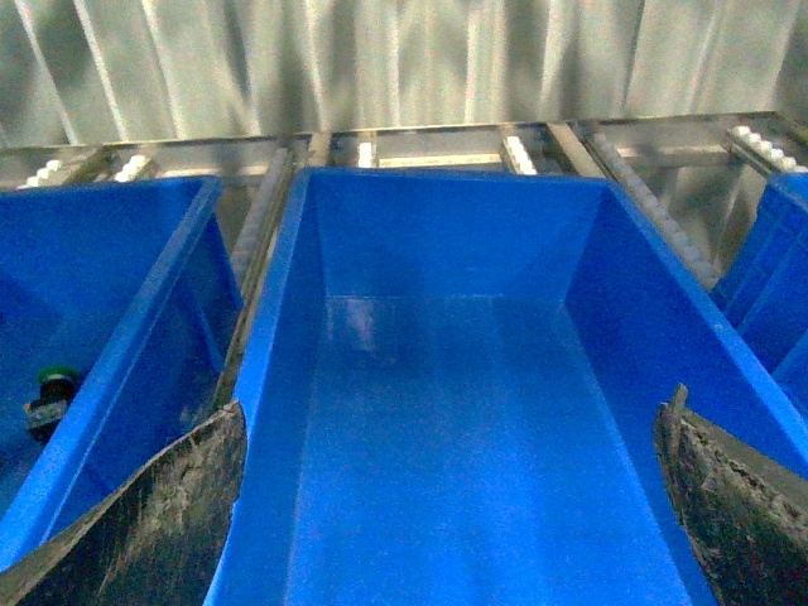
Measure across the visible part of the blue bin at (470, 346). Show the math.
Actual size ≈ 35.8 cm
Edge pixels: (236, 387), (778, 387)
Size in pixels = 778 − 236 = 542 px
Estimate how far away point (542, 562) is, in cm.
40.3
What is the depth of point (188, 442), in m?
0.085
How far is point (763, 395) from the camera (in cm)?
32.7
